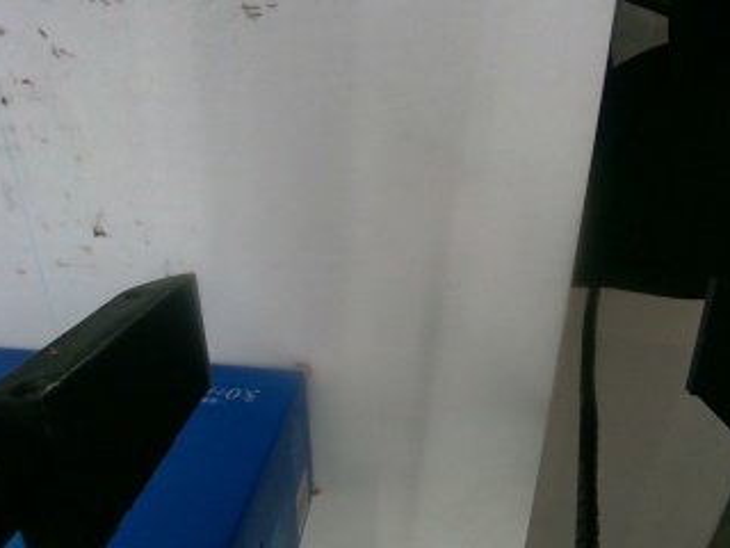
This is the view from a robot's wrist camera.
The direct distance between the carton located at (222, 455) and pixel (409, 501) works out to 15.0 cm.
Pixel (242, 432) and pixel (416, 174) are 15.3 cm apart.
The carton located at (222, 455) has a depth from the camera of 23.1 cm.
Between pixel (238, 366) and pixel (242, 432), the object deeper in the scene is pixel (238, 366).
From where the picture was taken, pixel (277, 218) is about 26.5 cm away.
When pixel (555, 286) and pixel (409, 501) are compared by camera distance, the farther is pixel (409, 501).
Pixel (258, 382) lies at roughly 28.4 cm from the camera.
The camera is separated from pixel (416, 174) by 24.8 cm.
